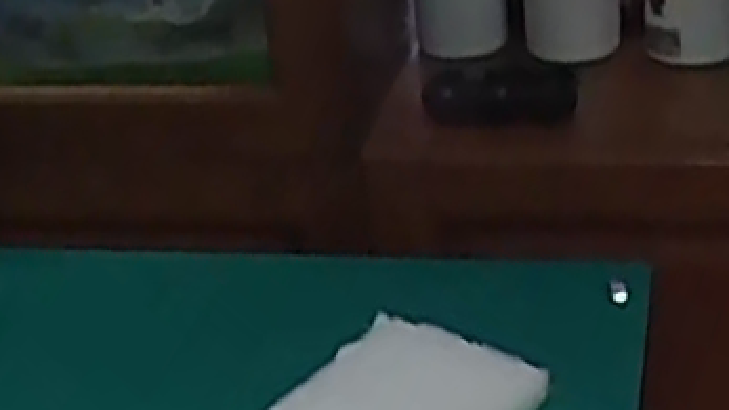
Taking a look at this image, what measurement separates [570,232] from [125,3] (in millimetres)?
413

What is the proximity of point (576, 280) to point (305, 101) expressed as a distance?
0.749 feet

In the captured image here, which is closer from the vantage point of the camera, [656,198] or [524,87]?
[656,198]

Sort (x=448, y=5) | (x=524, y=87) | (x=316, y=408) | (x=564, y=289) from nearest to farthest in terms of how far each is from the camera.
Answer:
(x=316, y=408), (x=564, y=289), (x=524, y=87), (x=448, y=5)

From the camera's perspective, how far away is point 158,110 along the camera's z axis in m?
0.980

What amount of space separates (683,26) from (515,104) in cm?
19.4

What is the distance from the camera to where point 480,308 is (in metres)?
0.814

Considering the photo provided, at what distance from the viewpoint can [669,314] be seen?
3.274ft

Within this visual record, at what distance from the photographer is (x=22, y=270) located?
3.214 feet

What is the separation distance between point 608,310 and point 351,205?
229mm

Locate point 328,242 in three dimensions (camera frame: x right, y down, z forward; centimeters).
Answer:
(-2.7, 2.9, 100.4)

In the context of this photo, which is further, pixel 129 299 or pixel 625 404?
pixel 129 299

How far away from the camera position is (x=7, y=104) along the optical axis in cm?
102.9

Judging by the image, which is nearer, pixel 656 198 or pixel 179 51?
pixel 656 198

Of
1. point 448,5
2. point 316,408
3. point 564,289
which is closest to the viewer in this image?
point 316,408

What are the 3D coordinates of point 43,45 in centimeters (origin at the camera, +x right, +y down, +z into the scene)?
(-27.2, -13.5, 111.0)

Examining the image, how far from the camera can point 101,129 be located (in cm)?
101.1

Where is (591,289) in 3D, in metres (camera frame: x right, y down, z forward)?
(0.146, 0.054, 0.830)

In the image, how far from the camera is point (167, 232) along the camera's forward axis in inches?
41.63

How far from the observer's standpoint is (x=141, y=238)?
1.059 metres

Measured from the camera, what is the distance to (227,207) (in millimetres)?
1015

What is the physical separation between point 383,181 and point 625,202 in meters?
0.176

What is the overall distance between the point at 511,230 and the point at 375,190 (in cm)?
11.2
